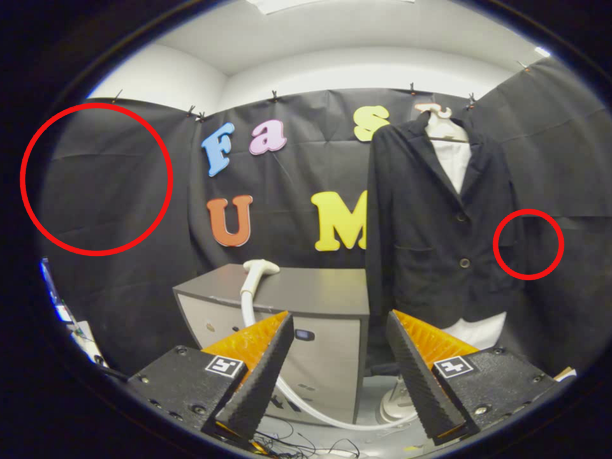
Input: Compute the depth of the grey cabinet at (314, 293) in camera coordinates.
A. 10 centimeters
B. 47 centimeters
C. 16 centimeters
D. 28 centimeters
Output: B. 47 centimeters
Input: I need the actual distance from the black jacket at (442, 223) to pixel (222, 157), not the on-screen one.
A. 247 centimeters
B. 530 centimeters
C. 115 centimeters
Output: C. 115 centimeters
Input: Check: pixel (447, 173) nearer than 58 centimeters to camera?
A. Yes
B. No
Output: A. Yes
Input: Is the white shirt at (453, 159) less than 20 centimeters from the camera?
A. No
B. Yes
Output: A. No
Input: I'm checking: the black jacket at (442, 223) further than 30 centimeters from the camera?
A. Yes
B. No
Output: A. Yes
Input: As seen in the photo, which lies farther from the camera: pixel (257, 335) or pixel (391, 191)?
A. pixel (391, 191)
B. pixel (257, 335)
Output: A. pixel (391, 191)
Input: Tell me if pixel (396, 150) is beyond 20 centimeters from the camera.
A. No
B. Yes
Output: B. Yes
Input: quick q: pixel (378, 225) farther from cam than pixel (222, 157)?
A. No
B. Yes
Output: A. No
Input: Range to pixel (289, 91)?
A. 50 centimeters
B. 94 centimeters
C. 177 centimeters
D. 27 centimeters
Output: B. 94 centimeters
